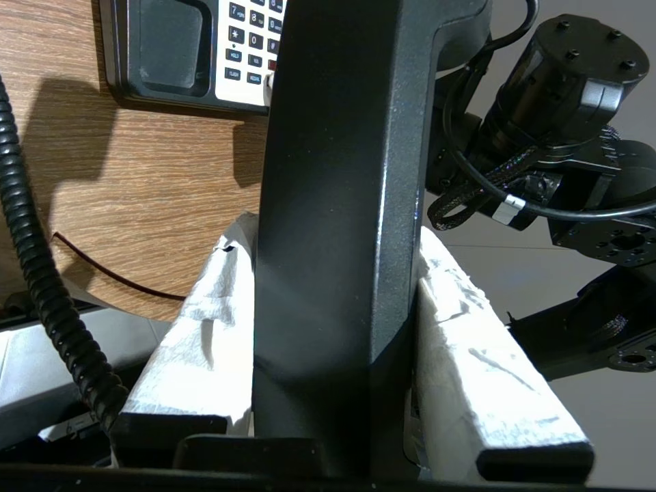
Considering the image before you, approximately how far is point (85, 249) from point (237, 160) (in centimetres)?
15.6

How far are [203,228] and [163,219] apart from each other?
38 millimetres

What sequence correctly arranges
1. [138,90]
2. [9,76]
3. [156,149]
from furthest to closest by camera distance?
[156,149] > [138,90] > [9,76]

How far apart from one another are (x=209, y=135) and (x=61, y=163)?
12.5cm

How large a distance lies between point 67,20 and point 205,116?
117mm

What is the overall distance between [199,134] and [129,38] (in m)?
0.099

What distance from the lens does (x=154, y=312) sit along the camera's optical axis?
0.310 metres

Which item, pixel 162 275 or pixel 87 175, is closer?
pixel 87 175

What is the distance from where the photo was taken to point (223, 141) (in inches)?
14.59

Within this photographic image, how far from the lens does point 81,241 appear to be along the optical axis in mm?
273

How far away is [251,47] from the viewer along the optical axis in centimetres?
33.8

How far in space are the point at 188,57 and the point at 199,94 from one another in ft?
0.083

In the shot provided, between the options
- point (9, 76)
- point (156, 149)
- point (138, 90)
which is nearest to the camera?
point (9, 76)

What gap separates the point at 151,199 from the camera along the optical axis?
316 millimetres

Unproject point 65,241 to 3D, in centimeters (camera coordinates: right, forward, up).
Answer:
(-16.4, 26.2, 0.3)

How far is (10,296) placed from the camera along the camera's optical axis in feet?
2.489

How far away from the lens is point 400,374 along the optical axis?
88 millimetres

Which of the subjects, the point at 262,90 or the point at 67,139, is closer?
the point at 67,139

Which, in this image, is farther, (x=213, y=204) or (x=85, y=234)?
(x=213, y=204)

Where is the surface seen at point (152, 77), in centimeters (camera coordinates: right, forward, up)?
(-11.7, 28.6, 11.2)

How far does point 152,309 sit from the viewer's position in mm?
308

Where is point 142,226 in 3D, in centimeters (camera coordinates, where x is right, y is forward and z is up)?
(-13.4, 31.1, 1.4)

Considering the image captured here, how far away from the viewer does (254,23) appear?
33.6 centimetres
